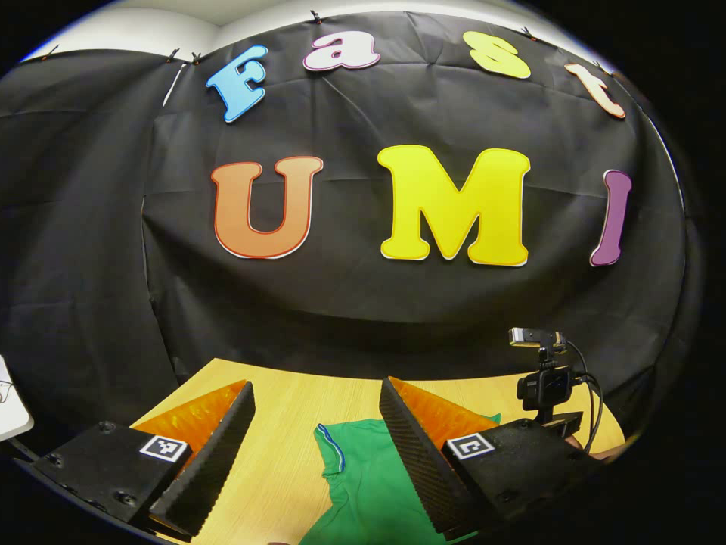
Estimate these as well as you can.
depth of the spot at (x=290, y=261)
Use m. about 0.482 m
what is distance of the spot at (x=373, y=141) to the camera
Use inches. about 16.1 in
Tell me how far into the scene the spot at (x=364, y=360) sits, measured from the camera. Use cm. about 53.7 cm
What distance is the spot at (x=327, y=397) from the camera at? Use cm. about 43.0 cm
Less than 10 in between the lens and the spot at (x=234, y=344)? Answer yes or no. no
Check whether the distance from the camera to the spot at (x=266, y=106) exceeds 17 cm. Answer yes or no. yes
